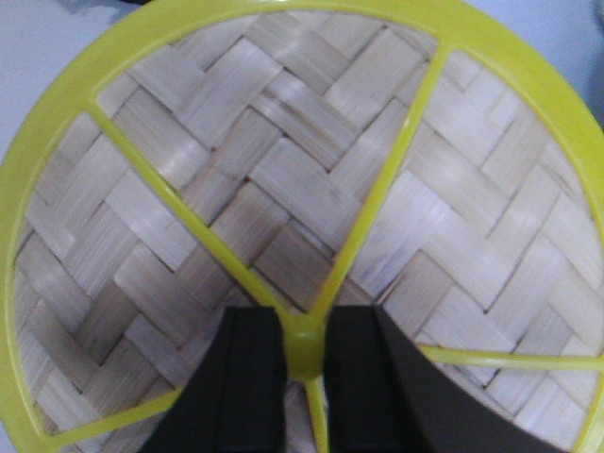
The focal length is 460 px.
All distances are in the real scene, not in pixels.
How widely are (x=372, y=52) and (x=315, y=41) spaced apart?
0.061ft

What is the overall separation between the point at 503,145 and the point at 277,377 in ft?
0.347

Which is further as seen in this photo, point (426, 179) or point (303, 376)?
point (426, 179)

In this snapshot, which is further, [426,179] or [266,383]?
[426,179]

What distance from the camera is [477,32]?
0.156m

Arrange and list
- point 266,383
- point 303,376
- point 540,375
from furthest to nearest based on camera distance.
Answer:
point 540,375 > point 303,376 > point 266,383

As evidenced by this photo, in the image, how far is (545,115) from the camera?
0.513 feet

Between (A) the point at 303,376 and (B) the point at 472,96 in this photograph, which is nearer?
(A) the point at 303,376

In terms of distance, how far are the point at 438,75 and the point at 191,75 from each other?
0.258 feet

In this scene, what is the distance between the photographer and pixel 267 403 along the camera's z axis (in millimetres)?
81

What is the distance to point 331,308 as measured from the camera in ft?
0.423

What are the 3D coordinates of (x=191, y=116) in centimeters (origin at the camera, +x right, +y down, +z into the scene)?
(-3.3, -3.1, 14.5)

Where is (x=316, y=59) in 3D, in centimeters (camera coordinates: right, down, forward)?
(0.6, -4.9, 14.7)

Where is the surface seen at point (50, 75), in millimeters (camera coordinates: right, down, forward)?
(-259, -146, 489)

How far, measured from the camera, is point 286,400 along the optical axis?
0.123m

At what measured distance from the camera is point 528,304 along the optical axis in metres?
0.139

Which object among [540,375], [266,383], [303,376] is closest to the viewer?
[266,383]

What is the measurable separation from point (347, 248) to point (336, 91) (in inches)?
1.94

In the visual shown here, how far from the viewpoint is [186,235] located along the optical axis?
136 mm

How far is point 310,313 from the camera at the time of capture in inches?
5.07

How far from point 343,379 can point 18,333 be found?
114mm

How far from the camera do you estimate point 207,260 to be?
0.135 m

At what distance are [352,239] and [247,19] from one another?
0.080m
